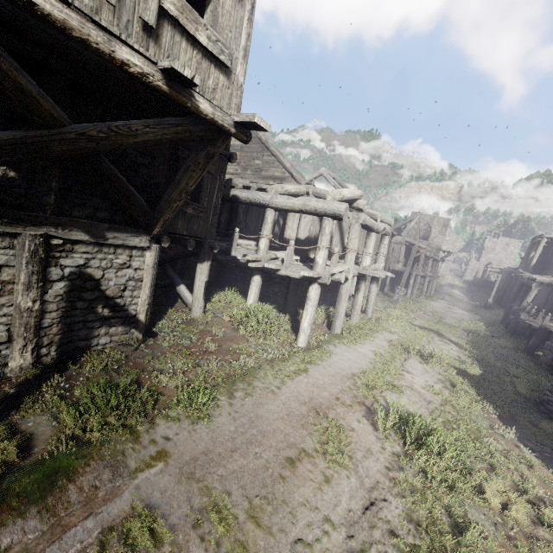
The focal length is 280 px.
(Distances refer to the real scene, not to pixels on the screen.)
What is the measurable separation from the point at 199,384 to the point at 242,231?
355 inches

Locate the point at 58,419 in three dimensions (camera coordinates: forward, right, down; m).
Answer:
(4.59, -3.62, 2.37)

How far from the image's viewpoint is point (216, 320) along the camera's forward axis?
32.1ft

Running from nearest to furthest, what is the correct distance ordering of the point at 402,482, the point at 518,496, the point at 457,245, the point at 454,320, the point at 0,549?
1. the point at 0,549
2. the point at 402,482
3. the point at 518,496
4. the point at 454,320
5. the point at 457,245

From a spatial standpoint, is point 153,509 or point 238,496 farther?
point 238,496

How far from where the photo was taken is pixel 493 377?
1052cm

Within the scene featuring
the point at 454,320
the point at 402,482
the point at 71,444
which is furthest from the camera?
the point at 454,320

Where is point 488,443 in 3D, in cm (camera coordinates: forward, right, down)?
(641, 492, 388)

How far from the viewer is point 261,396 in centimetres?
608

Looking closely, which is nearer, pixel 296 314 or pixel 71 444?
pixel 71 444

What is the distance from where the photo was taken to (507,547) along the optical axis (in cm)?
422

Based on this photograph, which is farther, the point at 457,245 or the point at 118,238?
the point at 457,245

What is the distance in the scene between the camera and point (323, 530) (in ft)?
12.0

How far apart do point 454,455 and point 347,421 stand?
78.2 inches

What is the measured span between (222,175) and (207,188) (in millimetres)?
727

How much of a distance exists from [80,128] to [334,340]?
915 cm

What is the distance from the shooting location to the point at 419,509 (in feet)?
14.0

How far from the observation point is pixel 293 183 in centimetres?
1237

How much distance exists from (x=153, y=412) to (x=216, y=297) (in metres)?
6.56

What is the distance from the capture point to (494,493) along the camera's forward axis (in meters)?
4.93

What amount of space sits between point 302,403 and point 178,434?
2.67 meters

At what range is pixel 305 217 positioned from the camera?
38.7ft

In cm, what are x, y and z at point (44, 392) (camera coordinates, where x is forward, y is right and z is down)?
(493, -413, 207)
